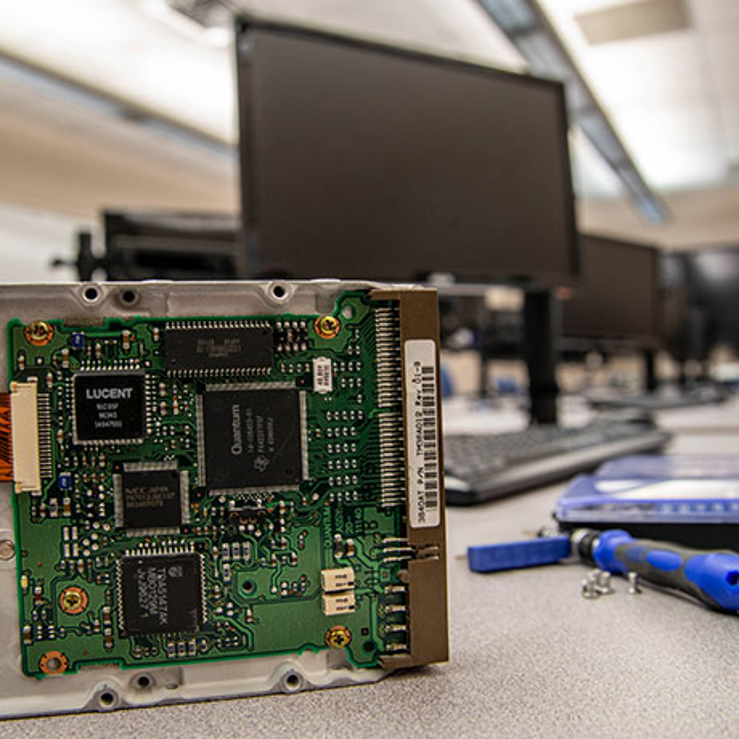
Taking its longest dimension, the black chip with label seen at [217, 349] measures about 2.9 cm.
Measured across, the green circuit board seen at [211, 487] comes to 10.3 cm.
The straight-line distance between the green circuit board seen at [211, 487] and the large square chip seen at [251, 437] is 1.7 cm.
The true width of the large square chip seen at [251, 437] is 2.8 cm.
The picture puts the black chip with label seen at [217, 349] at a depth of 29.0 cm.
